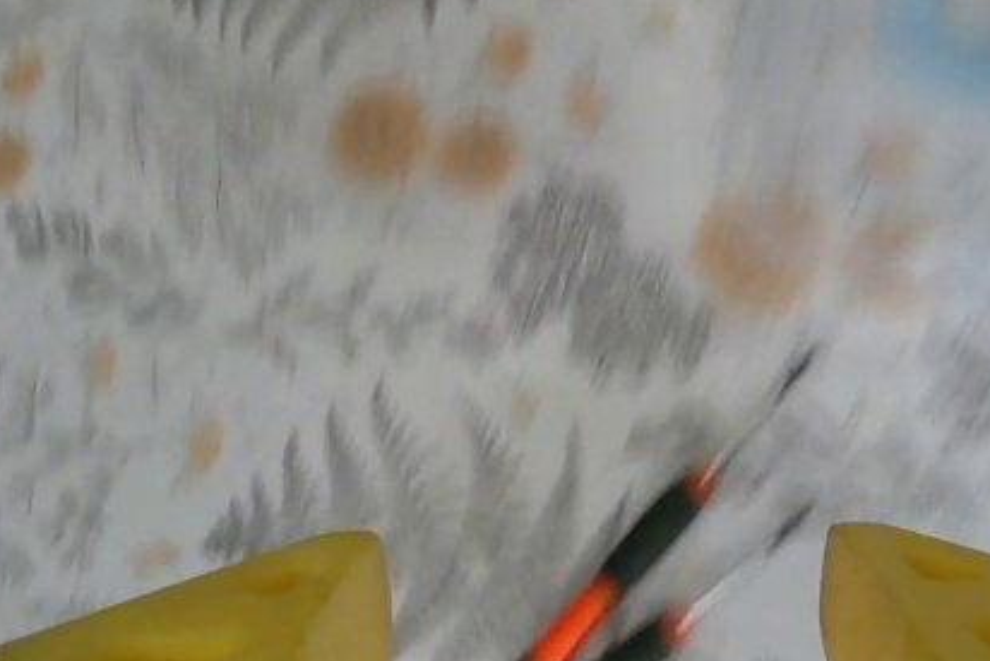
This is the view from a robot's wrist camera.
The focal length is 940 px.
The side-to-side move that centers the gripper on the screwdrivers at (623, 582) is 0.8cm to the right.
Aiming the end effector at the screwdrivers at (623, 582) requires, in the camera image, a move down.
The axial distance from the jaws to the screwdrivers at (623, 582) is 14.2cm.
